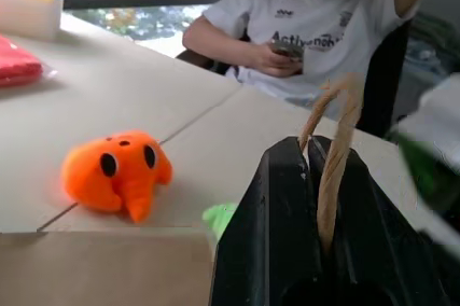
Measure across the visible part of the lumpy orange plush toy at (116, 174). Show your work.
Physical size: about 7.0 cm
Endpoints: (104, 212), (130, 132)
Apparent size = sqrt((130 - 104)^2 + (212 - 132)^2) = 84 px
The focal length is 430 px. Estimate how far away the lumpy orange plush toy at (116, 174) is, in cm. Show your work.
Distance from the camera = focal length * physical size / apparent size = 430 * 7.0 / 84 = 35.8 cm
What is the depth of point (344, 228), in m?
0.06
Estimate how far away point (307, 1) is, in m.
1.05
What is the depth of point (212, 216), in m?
0.33
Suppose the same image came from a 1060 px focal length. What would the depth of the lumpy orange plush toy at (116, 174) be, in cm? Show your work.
Distance from the camera = focal length * physical size / apparent size = 1060 * 7.0 / 84 = 88.3 cm
